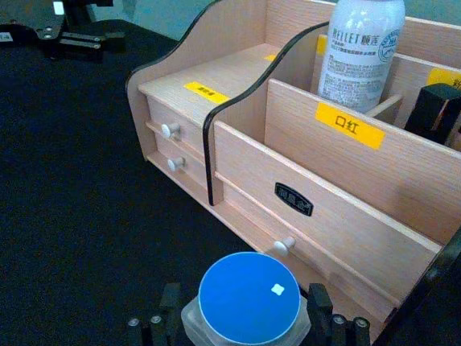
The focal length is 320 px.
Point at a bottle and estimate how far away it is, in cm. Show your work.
Pixel: (364, 30)
Edges: (327, 39), (392, 59)
Size in pixels = √((392 − 327)² + (59 − 39)²) = 68 px
Real size ≈ 4.3 cm
Depth = focal length × real size / size in pixels = 320 × 4.3 / 68 = 20.2 cm
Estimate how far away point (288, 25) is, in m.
0.339
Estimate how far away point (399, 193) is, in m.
0.205
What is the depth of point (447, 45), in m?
0.241
